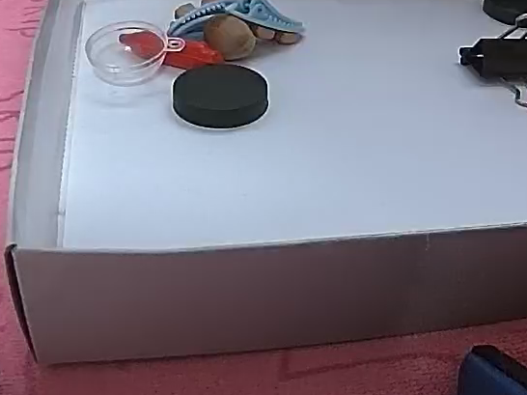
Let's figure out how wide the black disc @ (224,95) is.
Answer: About 3.2 centimetres.
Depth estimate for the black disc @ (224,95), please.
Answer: Around 24.6 centimetres.
